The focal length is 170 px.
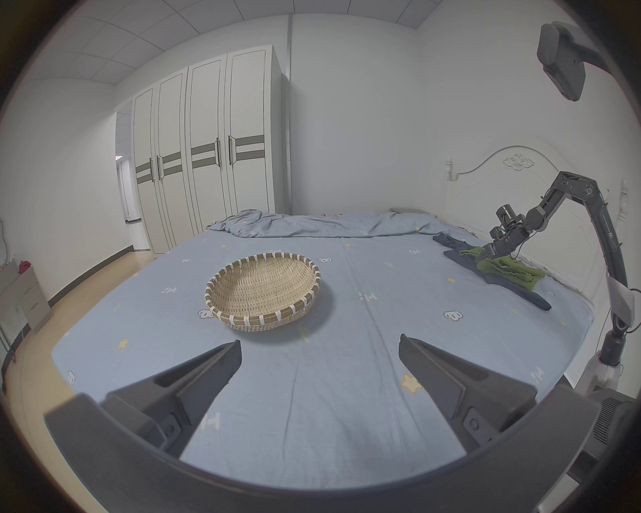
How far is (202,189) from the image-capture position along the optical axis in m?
1.273

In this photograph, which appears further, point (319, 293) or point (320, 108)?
point (320, 108)

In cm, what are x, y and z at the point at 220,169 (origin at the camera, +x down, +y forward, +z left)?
(-71.9, 121.8, 82.6)

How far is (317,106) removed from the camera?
4.677 ft

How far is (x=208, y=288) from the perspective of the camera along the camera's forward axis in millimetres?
340

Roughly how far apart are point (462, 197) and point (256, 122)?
1.736 meters

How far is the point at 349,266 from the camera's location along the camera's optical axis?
1.962 feet

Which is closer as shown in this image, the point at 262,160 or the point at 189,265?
the point at 189,265

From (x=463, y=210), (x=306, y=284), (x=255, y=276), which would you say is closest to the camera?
(x=306, y=284)

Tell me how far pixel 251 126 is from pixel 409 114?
5.359ft

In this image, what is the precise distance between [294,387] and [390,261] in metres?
0.546

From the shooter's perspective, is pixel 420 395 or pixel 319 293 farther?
pixel 319 293

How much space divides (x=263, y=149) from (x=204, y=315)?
1291 mm

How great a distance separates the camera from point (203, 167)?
1.191 meters

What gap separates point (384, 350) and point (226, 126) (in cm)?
168.8

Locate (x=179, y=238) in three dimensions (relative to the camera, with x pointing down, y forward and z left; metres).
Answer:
(-0.186, 1.447, 1.426)

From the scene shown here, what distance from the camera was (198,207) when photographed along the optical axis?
4.381ft

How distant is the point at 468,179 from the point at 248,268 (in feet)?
5.230

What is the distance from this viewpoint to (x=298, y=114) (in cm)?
145.4

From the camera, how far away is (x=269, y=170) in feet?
4.132

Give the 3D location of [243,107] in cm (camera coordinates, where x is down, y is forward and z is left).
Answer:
(-117.2, 101.9, 60.2)

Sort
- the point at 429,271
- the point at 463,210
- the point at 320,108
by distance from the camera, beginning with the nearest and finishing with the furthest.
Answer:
the point at 429,271 < the point at 463,210 < the point at 320,108

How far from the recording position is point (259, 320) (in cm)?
26.6
